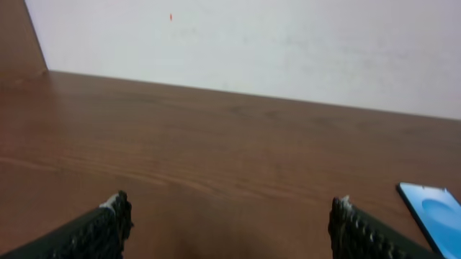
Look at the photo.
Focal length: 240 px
<question>Give the distance from the end effector fingertips to the phone at (431, 215). Round it. Don't use digits.</question>
<answer>Thirty-five centimetres.</answer>
